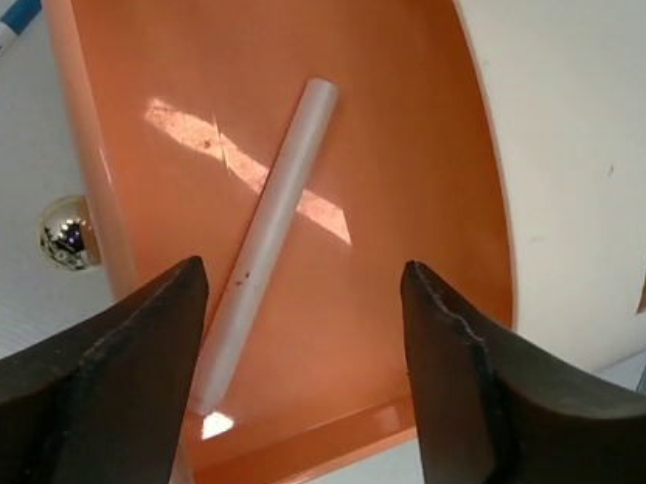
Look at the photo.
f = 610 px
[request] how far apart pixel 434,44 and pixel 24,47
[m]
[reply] roughly 0.248 m
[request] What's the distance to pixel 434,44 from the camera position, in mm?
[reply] roughly 234 mm
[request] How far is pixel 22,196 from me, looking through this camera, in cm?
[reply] roughly 35.2 cm
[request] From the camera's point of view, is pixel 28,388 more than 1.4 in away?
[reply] yes
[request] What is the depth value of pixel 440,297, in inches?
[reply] roughly 4.6 in
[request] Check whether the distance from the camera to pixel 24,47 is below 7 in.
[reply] no
